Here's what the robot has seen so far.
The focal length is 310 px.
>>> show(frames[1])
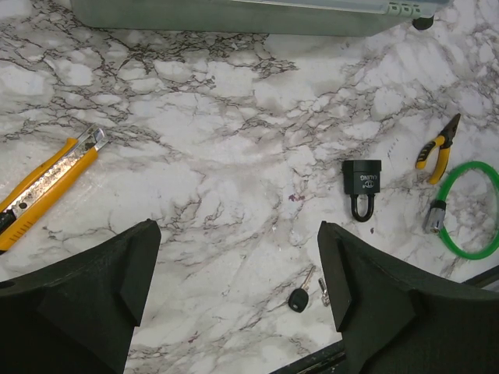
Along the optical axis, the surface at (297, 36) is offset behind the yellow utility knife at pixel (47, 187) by 14.3 centimeters.
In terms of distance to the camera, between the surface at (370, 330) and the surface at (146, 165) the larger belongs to the surface at (146, 165).
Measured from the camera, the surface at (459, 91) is 57.3 centimeters away.
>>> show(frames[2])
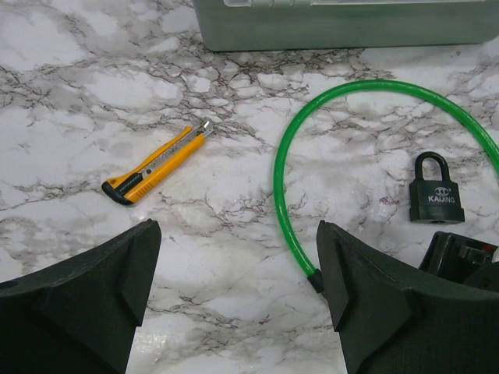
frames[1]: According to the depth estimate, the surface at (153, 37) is 32.0 centimeters from the camera.
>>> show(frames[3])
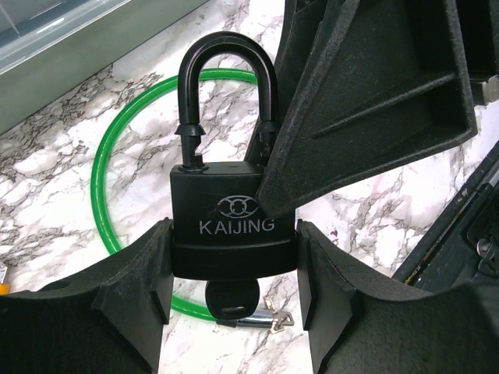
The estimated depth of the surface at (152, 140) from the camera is 34.7 centimeters.
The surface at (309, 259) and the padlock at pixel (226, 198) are 3.9 centimeters apart.
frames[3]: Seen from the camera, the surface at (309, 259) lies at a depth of 11.0 centimeters.
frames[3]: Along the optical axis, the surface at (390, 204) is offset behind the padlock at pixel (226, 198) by 29.1 centimeters.
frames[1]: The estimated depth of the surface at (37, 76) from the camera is 27.2 centimeters.
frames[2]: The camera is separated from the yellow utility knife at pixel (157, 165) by 34.8 centimeters.
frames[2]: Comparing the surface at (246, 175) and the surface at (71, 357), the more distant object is the surface at (246, 175).
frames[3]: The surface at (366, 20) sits 10.0 centimeters from the camera.
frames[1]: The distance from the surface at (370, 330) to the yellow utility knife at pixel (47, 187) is 27.7 centimeters.
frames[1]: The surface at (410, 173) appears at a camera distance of 50.0 centimeters.
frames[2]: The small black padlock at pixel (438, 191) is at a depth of 35.1 centimeters.
